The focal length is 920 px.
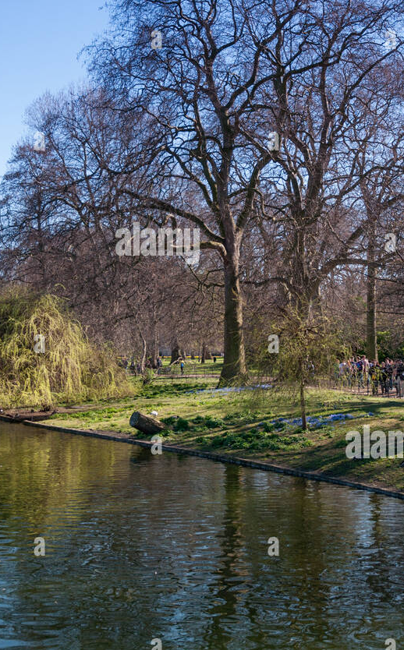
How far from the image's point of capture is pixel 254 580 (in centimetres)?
1196

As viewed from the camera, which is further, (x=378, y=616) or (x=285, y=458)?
(x=285, y=458)

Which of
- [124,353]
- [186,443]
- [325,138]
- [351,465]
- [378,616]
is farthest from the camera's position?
[124,353]

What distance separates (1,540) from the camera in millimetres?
13962

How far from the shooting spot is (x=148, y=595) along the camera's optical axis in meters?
11.2

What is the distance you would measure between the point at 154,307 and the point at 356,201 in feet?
31.3

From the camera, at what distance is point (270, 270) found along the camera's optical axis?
1555 inches

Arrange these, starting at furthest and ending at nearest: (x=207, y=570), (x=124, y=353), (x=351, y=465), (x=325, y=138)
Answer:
(x=124, y=353), (x=325, y=138), (x=351, y=465), (x=207, y=570)

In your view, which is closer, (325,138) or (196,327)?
(325,138)

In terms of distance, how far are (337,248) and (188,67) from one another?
9584 mm

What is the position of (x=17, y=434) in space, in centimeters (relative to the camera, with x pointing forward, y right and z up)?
(2946, -594, -353)

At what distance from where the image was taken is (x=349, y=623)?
10190 mm

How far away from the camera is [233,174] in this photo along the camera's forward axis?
39868mm

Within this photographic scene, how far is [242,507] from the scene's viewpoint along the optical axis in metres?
17.0

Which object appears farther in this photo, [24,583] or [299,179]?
[299,179]

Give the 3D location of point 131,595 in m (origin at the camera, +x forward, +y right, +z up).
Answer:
(11.19, -0.86, -3.26)

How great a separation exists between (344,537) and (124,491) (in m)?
5.48

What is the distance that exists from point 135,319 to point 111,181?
7.11 meters

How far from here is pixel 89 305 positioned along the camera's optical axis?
37857 mm

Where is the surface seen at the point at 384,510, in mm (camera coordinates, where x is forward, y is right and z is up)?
(16943, 3285, -3355)

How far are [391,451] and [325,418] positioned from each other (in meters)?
4.64

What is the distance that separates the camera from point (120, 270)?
36.4 meters

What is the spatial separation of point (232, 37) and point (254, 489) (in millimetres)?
23112
